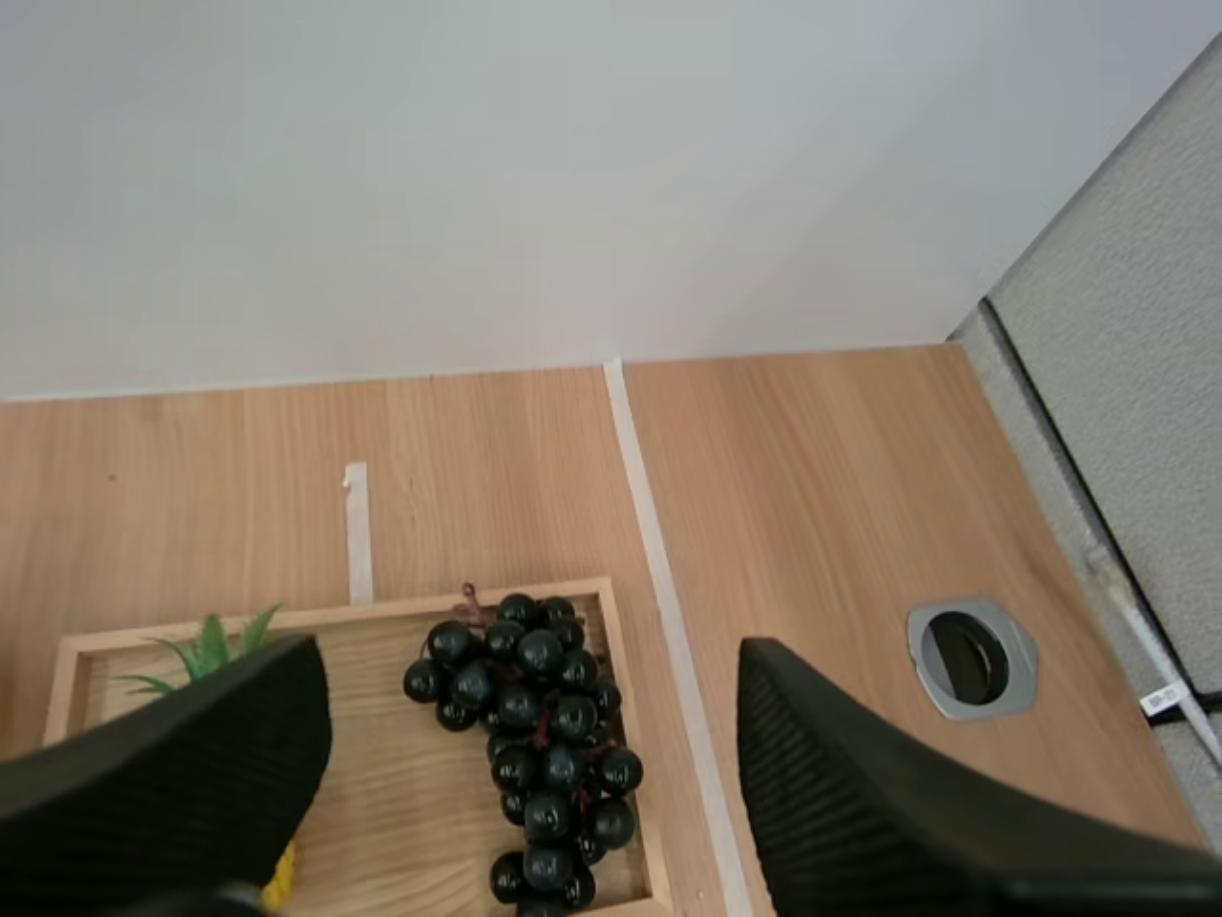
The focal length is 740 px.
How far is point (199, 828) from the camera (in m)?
0.082
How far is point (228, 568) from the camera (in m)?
0.388
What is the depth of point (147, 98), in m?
0.276
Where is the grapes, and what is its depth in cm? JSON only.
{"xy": [526, 734], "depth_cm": 33.4}
